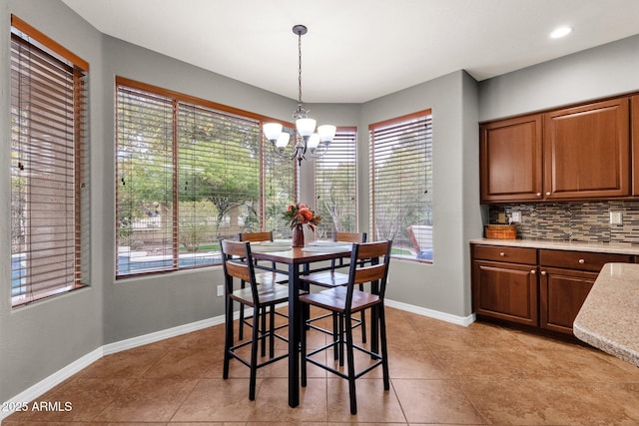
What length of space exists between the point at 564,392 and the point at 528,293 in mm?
1101

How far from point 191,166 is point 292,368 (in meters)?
2.14

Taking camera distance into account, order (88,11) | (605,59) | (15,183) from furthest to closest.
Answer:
(605,59), (88,11), (15,183)

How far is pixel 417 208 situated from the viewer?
147 inches

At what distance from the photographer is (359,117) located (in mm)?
4266

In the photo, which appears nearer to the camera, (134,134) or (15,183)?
(15,183)

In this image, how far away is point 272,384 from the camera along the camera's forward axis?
2.17 m

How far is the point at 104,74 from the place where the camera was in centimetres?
263

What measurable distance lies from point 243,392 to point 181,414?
0.37 m

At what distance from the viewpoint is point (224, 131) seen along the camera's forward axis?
342 cm

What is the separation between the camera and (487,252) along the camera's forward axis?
10.8ft

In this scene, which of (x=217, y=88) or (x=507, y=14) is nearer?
(x=507, y=14)

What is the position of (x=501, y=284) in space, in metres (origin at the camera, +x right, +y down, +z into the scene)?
(1.80, 0.71, 3.20)

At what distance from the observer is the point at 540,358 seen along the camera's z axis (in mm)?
2537

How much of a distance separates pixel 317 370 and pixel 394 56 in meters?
2.78

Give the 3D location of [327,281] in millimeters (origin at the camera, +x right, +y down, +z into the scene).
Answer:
(65, 529, 2480)

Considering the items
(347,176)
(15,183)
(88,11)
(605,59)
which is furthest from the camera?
(347,176)

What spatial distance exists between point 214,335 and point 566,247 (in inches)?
127

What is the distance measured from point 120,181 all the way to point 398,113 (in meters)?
3.00

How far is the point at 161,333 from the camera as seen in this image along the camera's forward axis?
9.50 feet

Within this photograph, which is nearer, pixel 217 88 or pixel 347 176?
pixel 217 88

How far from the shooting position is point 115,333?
2.66 metres

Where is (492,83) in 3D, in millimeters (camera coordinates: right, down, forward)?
(1858, -1392, 3469)
